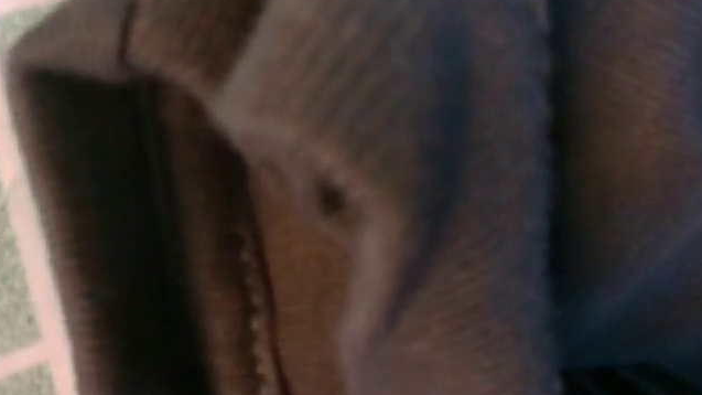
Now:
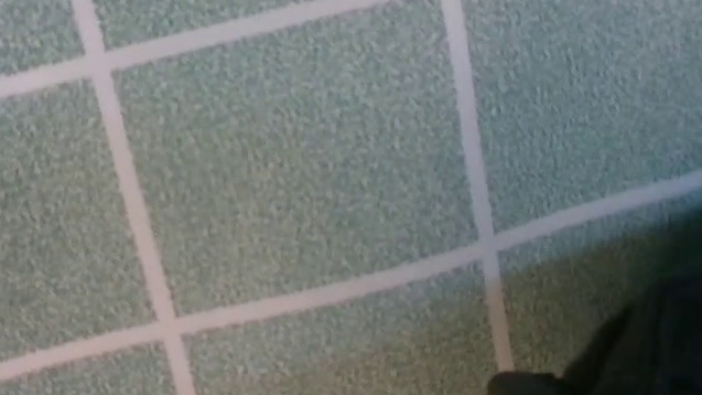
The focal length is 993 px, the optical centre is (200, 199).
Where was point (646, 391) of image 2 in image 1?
on the gripper
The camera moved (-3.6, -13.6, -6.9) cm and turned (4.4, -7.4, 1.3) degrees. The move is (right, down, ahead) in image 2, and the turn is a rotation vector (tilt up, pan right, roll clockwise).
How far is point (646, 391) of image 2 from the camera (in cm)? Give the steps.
In image 1: it moves with the camera, so can't triangulate
Depth by eye: about 11.0 cm
